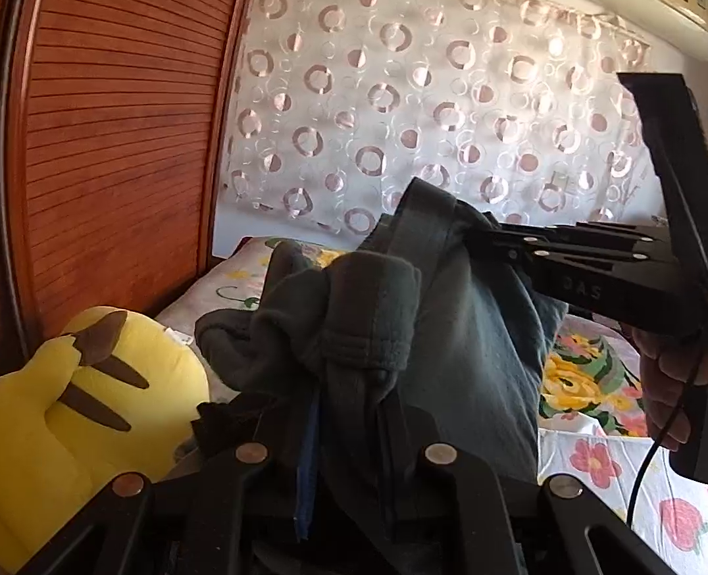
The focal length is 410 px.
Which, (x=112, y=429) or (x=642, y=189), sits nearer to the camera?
(x=112, y=429)

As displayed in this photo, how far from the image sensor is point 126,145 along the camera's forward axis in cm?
61.2

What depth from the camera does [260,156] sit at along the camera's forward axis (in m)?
1.886

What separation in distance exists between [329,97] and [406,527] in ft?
6.296

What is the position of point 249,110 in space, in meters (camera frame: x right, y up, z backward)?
(-0.506, 0.856, -1.792)

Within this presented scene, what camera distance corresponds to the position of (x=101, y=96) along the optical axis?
0.498 m

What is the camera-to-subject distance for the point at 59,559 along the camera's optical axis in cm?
4.3

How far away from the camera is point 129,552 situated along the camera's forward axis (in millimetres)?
49

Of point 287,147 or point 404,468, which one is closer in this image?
point 404,468

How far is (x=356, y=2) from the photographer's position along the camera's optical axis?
1546 millimetres

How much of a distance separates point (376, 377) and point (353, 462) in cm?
2.4

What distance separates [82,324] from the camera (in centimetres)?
40.0

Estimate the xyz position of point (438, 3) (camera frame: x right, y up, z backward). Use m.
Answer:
(0.395, 1.303, -1.515)

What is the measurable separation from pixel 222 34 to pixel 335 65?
39.03 inches

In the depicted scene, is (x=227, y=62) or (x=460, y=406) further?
(x=227, y=62)

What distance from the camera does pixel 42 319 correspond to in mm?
487

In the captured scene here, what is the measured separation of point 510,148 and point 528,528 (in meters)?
1.978

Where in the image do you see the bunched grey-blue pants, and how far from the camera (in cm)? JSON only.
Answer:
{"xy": [391, 335], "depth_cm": 10.4}
